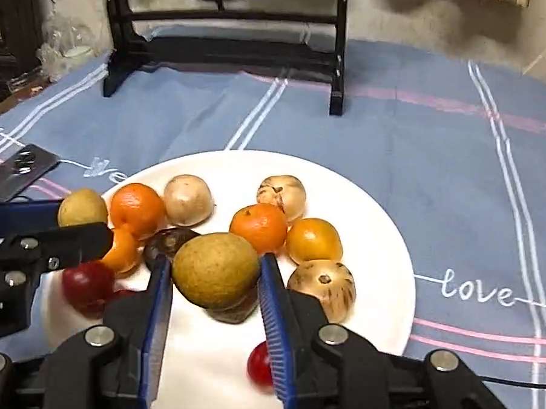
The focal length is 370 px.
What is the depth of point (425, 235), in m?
0.275
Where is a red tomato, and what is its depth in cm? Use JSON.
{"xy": [258, 364], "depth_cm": 18.5}
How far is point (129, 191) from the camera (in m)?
0.283
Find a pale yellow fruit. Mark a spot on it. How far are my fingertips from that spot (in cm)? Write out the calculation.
Where the fingertips would meet: pixel (221, 273), depth ≈ 12.9 cm
Pale yellow fruit: pixel (187, 198), depth ≈ 29.7 cm
Ahead = object depth - fingertip depth = 29.7 - 12.9 = 16.8 cm
Right of the fingertips ≈ -2.6 cm
Down from the fingertips ≈ -1.5 cm
Straight-line distance = √(ahead² + right² + down²) = √(16.8² + (-2.6)² + (-1.5)²) = 17.1 cm
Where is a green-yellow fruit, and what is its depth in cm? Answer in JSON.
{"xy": [214, 268], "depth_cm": 10.5}
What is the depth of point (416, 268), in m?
0.252
